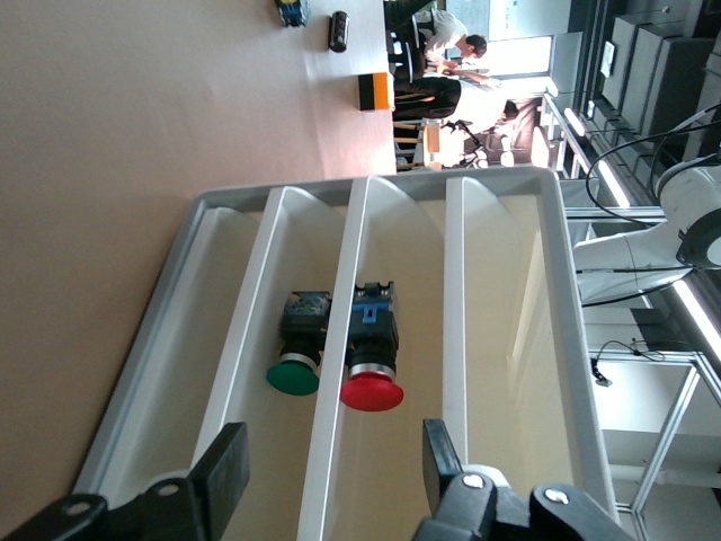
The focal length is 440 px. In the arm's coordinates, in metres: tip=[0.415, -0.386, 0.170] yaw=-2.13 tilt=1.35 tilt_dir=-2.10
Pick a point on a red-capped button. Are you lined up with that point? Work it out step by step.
Red-capped button: pixel (372, 390)
Spot straight below the gripper: left of the picture
Gap right in the picture ≈ 0.083 m
Gap up in the picture ≈ -0.008 m
Picture right, in the arm's axes = (cos(yaw), sin(yaw)) = (cos(-2.13), sin(-2.13)) = (-0.531, -0.848)
Picture up, in the arm's axes = (-sin(yaw), cos(yaw)) = (0.848, -0.531)
Move = gap right * picture right + gap up * picture up = 0.083 * (-0.531, -0.848) + (-0.008) * (0.848, -0.531) = (-0.051, -0.066) m
New position = tip + move = (0.415, -0.386) + (-0.051, -0.066) = (0.364, -0.452) m
Distance to move = sqrt((-0.051)^2 + (-0.066)^2) = 0.083 m
Lined up (within 0.02 m)? 0.083 >= 0.02, so no
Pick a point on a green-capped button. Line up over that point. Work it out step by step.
Green-capped button: pixel (296, 379)
Spot straight below the gripper: left of the picture
Gap right in the picture ≈ 0.138 m
Gap up in the picture ≈ -0.021 m
Picture right, in the arm's axes = (cos(yaw), sin(yaw)) = (cos(-2.13), sin(-2.13)) = (-0.531, -0.848)
Picture up, in the arm's axes = (-sin(yaw), cos(yaw)) = (0.848, -0.531)
Move = gap right * picture right + gap up * picture up = 0.138 * (-0.531, -0.848) + (-0.021) * (0.848, -0.531) = (-0.091, -0.106) m
New position = tip + move = (0.415, -0.386) + (-0.091, -0.106) = (0.324, -0.492) m
Distance to move = sqrt((-0.091)^2 + (-0.106)^2) = 0.140 m
Lined up to begin with (within 0.02 m)? 0.140 >= 0.02, so no
